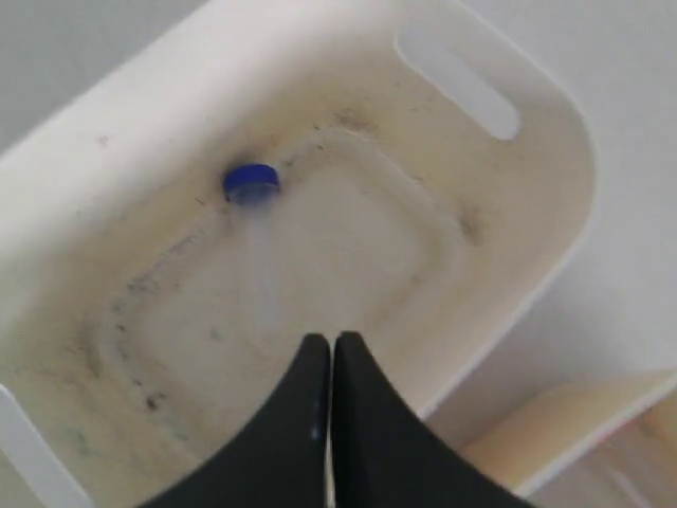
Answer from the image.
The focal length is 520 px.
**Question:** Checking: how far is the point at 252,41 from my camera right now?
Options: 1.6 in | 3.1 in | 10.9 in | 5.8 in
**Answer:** 10.9 in

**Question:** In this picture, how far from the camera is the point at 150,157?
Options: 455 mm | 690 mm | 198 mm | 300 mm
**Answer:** 300 mm

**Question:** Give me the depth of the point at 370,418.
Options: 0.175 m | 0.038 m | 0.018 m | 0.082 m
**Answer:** 0.082 m

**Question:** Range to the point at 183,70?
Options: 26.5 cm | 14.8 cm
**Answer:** 26.5 cm

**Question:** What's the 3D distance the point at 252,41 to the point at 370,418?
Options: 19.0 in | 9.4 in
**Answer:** 9.4 in

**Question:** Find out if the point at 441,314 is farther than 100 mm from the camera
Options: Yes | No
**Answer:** Yes

